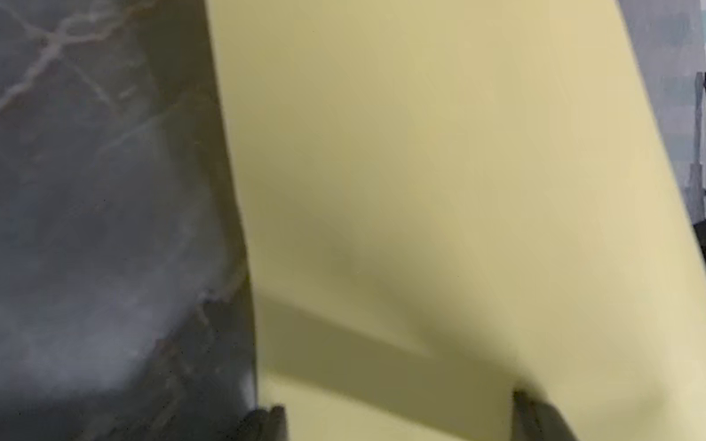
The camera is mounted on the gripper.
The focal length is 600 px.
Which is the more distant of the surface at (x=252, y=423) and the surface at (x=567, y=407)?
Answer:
the surface at (x=567, y=407)
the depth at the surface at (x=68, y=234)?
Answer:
7.6 centimeters
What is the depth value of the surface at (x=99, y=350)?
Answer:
8.2 centimeters
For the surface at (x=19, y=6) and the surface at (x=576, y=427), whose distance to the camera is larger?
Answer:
the surface at (x=576, y=427)
